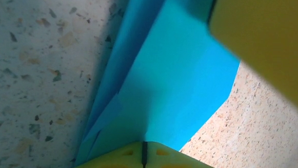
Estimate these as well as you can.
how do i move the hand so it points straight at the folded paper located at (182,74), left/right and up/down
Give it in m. 0.02 m right, then 0.03 m up
